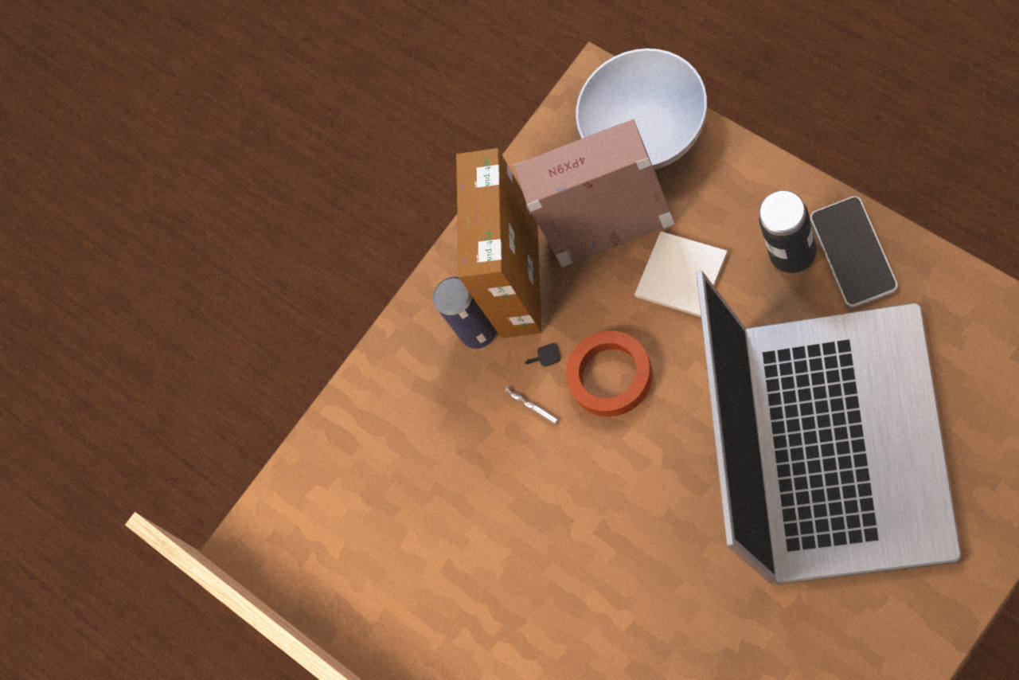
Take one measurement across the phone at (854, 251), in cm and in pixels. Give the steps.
Physical size ≈ 7.0 cm
Edge pixels: (828, 262), (879, 241)
Apparent size = √((879 − 828)² + (262 − 241)²) = 55 px
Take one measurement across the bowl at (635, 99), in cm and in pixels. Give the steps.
Physical size ≈ 16.9 cm
Edge pixels: (588, 79), (702, 128)
Apparent size = √((702 − 588)² + (128 − 79)²) = 124 px
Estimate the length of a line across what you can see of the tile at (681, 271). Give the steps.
Physical size ≈ 9.6 cm
Edge pixels: (670, 307), (691, 240)
Apparent size = √((691 − 670)² + (307 − 240)²) = 70 px
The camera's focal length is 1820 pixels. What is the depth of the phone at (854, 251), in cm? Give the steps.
Depth = focal length × physical size ÷ apparent size = 1820 × 7.0 ÷ 55 = 231.6 cm
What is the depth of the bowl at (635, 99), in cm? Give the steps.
Depth = focal length × physical size ÷ apparent size = 1820 × 16.9 ÷ 124 = 248.0 cm
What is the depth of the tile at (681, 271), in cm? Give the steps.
Depth = focal length × physical size ÷ apparent size = 1820 × 9.6 ÷ 70 = 249.6 cm
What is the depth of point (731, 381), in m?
2.197
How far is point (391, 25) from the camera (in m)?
3.591
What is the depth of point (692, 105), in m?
2.467
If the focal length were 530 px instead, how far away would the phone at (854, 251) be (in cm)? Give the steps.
Depth = focal length × physical size ÷ apparent size = 530 × 7.0 ÷ 55 = 67.5 cm
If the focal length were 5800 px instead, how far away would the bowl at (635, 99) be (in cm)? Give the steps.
Depth = focal length × physical size ÷ apparent size = 5800 × 16.9 ÷ 124 = 790.5 cm
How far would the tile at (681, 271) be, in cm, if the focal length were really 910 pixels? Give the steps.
Depth = focal length × physical size ÷ apparent size = 910 × 9.6 ÷ 70 = 124.8 cm
